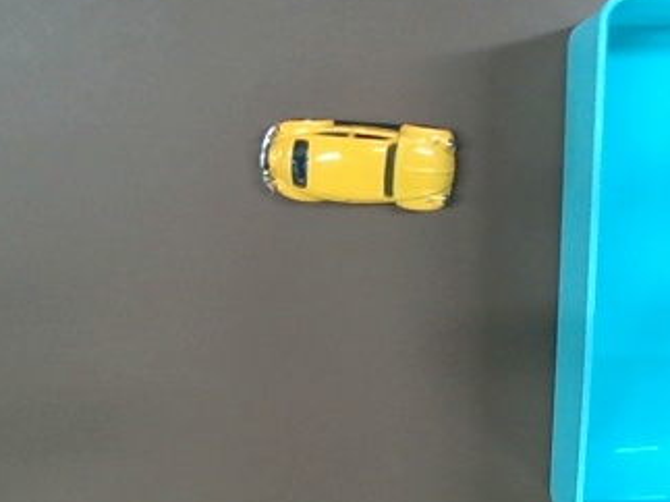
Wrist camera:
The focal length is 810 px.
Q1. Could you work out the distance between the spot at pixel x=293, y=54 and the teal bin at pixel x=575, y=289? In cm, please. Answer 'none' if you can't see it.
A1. 20.6 cm

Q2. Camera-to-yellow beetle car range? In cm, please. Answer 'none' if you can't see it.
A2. 44.3 cm

